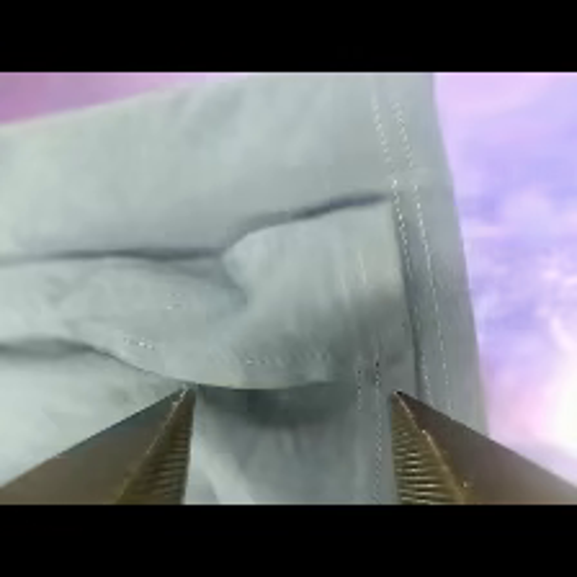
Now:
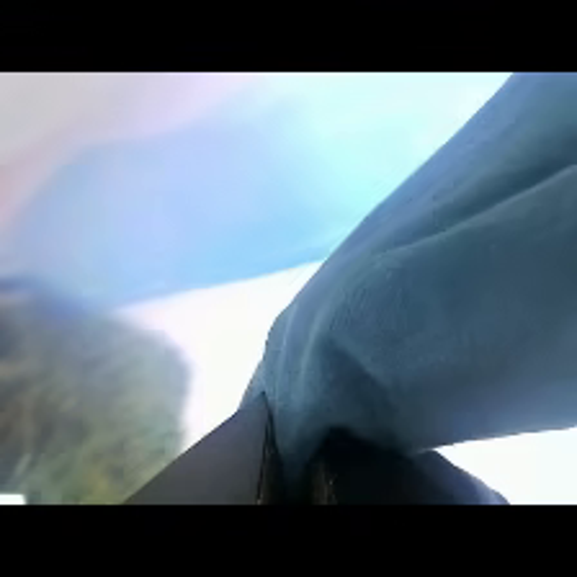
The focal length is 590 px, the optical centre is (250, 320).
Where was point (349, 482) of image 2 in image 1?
on the gripper
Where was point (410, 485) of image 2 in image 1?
on the gripper
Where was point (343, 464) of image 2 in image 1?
on the gripper
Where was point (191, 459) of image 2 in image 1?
on the gripper
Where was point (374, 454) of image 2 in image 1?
on the gripper
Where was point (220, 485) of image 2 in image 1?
on the gripper
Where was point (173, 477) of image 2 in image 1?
on the gripper
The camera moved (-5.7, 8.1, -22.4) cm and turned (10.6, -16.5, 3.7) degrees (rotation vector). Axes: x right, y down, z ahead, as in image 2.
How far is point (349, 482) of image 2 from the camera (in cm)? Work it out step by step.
Match in image 1: it moves with the camera, so can't triangulate
Depth ~ 11.2 cm
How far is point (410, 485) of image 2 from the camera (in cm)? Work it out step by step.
Match in image 1: it moves with the camera, so can't triangulate
Depth ~ 10.8 cm
